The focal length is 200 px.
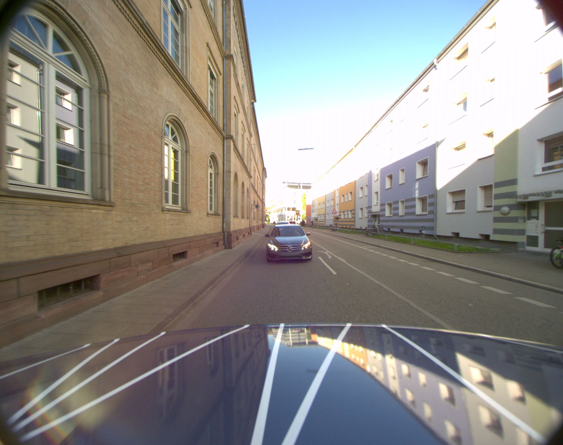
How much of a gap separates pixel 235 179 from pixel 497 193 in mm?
13771

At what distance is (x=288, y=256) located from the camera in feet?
25.1

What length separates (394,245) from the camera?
43.5 feet

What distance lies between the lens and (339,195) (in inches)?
1413

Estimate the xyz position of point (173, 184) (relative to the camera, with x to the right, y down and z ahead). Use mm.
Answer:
(-3614, -1326, 6543)

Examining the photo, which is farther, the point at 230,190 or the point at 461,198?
the point at 461,198

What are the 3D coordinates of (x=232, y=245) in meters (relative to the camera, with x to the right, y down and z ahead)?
(-2.66, 1.09, 10.40)

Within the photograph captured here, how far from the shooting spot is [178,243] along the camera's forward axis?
241 inches

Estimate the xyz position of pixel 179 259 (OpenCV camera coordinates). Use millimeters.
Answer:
(-3328, 1130, 6409)

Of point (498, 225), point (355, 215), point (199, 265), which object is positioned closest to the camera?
point (199, 265)

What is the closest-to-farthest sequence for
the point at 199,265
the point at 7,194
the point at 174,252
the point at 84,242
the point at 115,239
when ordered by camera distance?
1. the point at 7,194
2. the point at 84,242
3. the point at 115,239
4. the point at 174,252
5. the point at 199,265

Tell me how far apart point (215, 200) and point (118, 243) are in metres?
5.87

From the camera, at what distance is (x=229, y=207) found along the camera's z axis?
10427 millimetres

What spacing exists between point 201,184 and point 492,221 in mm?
13716

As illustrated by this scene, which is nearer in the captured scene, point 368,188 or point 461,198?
point 461,198

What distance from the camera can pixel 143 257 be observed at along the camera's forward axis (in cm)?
451

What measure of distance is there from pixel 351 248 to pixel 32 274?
40.1ft

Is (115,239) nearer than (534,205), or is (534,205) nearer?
(115,239)

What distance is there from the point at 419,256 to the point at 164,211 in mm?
10846

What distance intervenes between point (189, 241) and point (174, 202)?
4.67 feet

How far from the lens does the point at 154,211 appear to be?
5043 millimetres

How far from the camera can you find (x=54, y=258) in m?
2.88

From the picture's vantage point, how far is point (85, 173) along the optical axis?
346cm
